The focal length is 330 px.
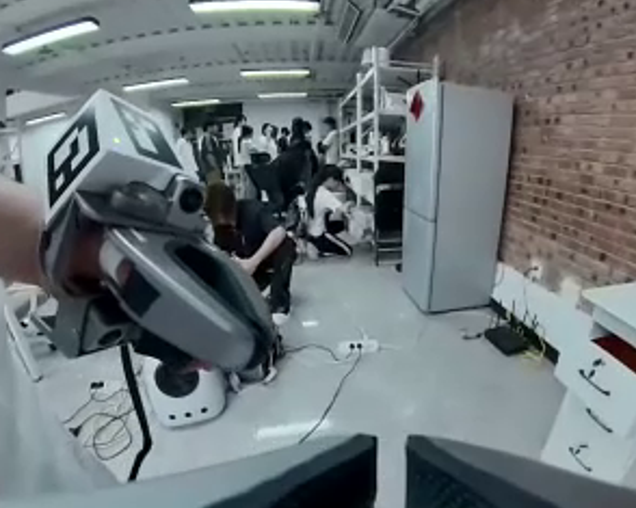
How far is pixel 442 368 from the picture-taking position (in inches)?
62.55

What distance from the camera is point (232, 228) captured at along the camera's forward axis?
7.706 ft

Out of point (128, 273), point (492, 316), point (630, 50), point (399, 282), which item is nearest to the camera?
point (128, 273)

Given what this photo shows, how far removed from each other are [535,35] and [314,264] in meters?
2.651

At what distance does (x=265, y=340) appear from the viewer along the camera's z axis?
6.71 inches

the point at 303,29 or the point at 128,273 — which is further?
the point at 303,29

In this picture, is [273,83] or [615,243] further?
[273,83]

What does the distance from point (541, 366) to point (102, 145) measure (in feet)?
6.511

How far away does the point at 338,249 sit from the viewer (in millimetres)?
3523

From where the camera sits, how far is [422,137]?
1.939 meters

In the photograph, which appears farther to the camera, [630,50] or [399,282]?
[399,282]

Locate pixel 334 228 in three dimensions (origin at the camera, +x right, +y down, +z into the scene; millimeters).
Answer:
(169, -281, 3531)

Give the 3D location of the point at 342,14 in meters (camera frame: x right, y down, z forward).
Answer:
(0.200, -3.203, 3.871)

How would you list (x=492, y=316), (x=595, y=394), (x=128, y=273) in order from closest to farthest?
(x=128, y=273), (x=595, y=394), (x=492, y=316)

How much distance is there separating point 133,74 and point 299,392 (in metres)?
6.542

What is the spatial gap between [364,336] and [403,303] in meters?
0.540

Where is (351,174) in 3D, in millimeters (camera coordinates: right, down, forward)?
(385, -969, 3891)

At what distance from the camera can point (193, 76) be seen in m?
5.552

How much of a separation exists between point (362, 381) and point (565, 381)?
1.013 m

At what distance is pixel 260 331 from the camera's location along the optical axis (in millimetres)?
169

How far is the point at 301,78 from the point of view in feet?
18.234

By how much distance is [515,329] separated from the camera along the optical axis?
1.831m

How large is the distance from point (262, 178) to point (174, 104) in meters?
2.854
